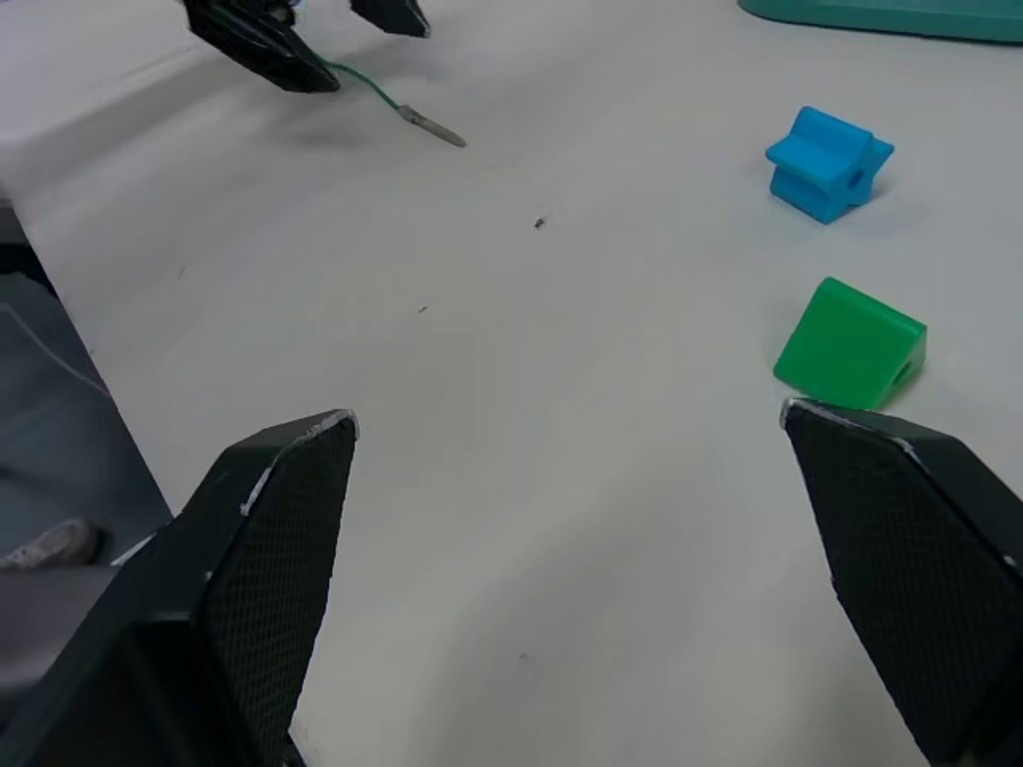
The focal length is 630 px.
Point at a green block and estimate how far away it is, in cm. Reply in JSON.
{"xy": [854, 350], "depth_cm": 16.3}
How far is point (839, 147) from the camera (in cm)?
21.4
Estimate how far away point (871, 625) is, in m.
0.078
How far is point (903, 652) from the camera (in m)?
0.072
